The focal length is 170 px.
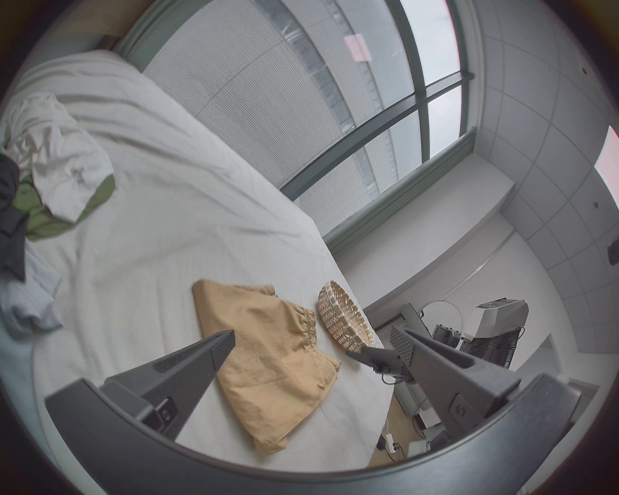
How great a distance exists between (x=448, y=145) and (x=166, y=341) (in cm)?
288.8

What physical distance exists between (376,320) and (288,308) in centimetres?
240.8

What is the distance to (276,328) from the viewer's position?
304 millimetres

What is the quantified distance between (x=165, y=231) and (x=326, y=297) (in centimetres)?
44.2

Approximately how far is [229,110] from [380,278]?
212.0 centimetres

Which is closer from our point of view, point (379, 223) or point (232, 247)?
point (232, 247)

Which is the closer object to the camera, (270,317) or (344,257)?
(270,317)

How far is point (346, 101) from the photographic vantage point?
994mm

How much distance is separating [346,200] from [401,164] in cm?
77.5

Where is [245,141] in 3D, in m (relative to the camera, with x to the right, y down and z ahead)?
(-0.426, -0.715, 0.963)

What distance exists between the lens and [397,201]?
5.929 feet

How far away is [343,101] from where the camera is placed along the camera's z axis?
3.224 ft

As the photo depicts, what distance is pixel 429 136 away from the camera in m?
1.440

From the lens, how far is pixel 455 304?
6.225ft

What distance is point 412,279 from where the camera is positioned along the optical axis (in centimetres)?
184.0

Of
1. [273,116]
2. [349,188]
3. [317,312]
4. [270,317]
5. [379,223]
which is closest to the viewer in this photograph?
[270,317]

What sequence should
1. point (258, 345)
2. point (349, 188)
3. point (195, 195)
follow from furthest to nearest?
point (349, 188) > point (195, 195) > point (258, 345)

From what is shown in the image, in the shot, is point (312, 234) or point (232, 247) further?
point (312, 234)

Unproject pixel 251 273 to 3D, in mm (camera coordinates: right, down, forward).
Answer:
(-135, 60, 378)

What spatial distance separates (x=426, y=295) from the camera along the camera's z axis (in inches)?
82.65

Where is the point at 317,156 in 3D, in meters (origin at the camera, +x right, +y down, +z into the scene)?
(0.070, -0.765, 1.297)

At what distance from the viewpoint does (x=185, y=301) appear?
0.204 metres

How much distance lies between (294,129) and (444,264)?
258.3 cm
